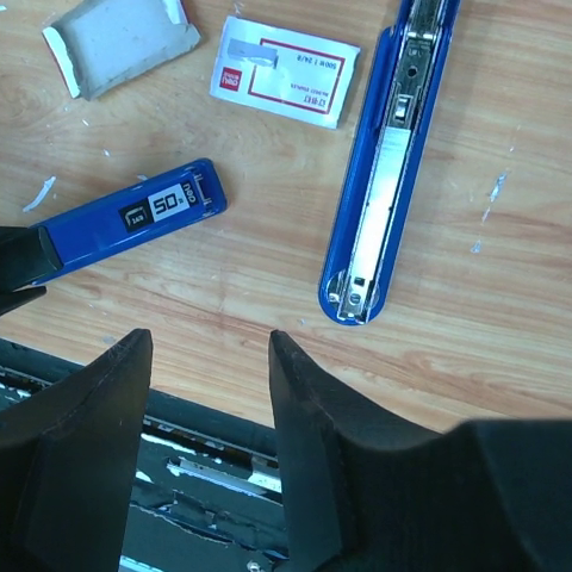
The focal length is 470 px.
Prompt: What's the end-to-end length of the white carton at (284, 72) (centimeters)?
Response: close to 7 centimeters

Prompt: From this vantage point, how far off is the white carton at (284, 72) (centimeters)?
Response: The camera is 23 centimeters from the white carton at (284, 72).

